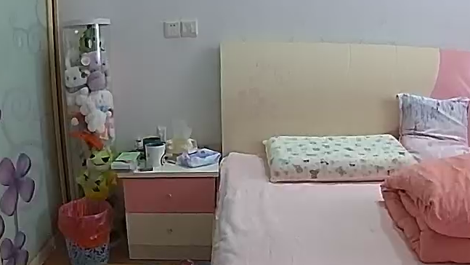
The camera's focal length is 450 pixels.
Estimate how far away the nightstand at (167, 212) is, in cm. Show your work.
Actual size ~ 47.9 cm
Edge pixels: (167, 260), (168, 163)
Apparent size = sqrt((168 - 167)**2 + (260 - 163)**2) = 97 px
Distance from the camera = focal length * actual size / apparent size = 450 * 47.9 / 97 = 222.2 cm
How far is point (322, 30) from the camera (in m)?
2.162
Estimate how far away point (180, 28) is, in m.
2.255
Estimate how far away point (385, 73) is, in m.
2.097
